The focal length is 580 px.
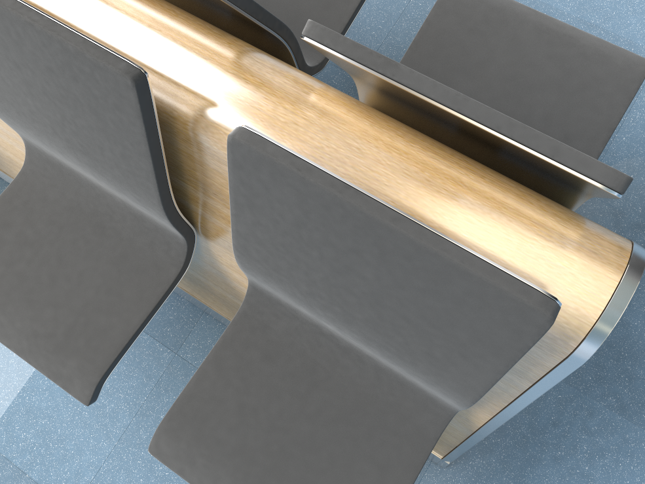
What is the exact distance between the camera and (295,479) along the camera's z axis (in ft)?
3.72

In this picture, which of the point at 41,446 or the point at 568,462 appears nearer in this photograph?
the point at 568,462

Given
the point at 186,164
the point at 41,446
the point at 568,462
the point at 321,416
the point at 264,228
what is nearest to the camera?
the point at 264,228

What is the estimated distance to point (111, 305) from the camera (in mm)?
1279

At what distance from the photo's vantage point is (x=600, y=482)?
1.43 meters

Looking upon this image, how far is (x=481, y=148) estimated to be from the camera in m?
1.10

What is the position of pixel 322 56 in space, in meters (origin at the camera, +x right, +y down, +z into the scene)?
(0.00, -0.44, 1.39)

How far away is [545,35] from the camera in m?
1.31

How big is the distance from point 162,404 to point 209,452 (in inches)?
19.6

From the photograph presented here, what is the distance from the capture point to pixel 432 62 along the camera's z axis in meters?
1.35

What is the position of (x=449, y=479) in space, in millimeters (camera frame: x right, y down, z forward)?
(324, 606, 1476)

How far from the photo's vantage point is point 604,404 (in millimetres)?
1479

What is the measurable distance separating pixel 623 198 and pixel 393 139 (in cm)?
102

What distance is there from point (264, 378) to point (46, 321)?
500 millimetres

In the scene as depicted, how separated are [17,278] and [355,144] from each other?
0.88 meters

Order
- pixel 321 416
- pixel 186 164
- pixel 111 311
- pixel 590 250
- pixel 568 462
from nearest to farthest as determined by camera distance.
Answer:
pixel 590 250 → pixel 186 164 → pixel 321 416 → pixel 111 311 → pixel 568 462

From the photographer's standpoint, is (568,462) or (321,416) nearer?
(321,416)

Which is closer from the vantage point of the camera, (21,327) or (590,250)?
(590,250)

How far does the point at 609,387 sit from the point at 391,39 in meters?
1.18

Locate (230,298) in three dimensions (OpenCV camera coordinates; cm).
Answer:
(-23, 14, 146)

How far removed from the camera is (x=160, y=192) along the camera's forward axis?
1.05m

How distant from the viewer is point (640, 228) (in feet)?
5.19

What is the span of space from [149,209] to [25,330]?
0.42 metres
